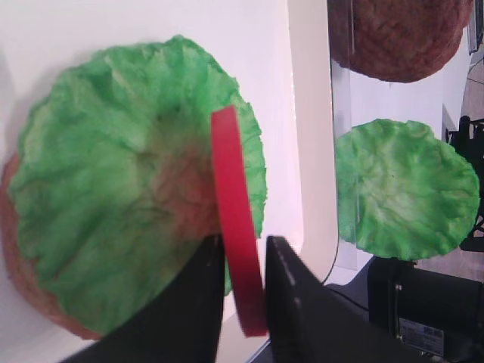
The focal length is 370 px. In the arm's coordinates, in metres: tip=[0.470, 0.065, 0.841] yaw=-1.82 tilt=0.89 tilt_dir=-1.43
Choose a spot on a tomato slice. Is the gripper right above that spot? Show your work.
Tomato slice: pixel (235, 228)
Where the gripper would land: (161, 229)
Gap right in the picture ≈ -0.015 m, after correcting for the viewing angle (in raw pixels, the point is right of the landing spot)
Gap up in the picture ≈ 0.012 m
Picture right, in the arm's axes = (cos(yaw), sin(yaw)) = (cos(-1.82), sin(-1.82)) = (-0.247, -0.969)
Picture up, in the arm's axes = (-sin(yaw), cos(yaw)) = (0.969, -0.247)
Move = gap right × picture right + gap up × picture up = -0.015 × (-0.247, -0.969) + 0.012 × (0.969, -0.247) = (0.015, 0.012) m
Target = tip + move = (0.470, 0.065) + (0.015, 0.012) = (0.485, 0.077) m
Length of the move = √(0.015² + 0.012²) = 0.019 m
Lined up (within 0.02 m)? 0.019 < 0.02, so yes
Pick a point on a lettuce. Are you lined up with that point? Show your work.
Lettuce: pixel (114, 190)
Where the gripper would land: (161, 229)
Gap right in the picture ≈ -0.020 m
Gap up in the picture ≈ 0.019 m
Picture right, in the arm's axes = (cos(yaw), sin(yaw)) = (cos(-1.82), sin(-1.82)) = (-0.247, -0.969)
Picture up, in the arm's axes = (-sin(yaw), cos(yaw)) = (0.969, -0.247)
Move = gap right × picture right + gap up × picture up = -0.020 × (-0.247, -0.969) + 0.019 × (0.969, -0.247) = (0.023, 0.015) m
Target = tip + move = (0.470, 0.065) + (0.023, 0.015) = (0.493, 0.080) m
Length of the move = √(0.023² + 0.015²) = 0.027 m
Lined up (within 0.02 m)? 0.027 ≥ 0.02, so no
